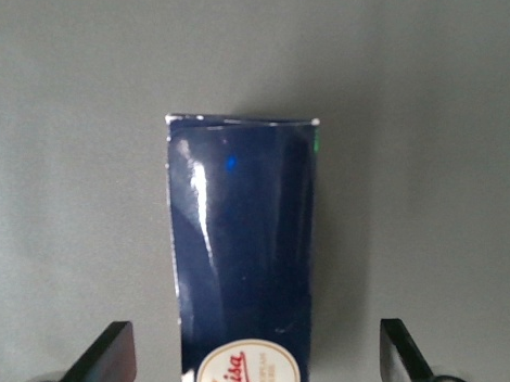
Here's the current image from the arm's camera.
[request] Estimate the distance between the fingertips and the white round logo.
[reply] 3.5 cm
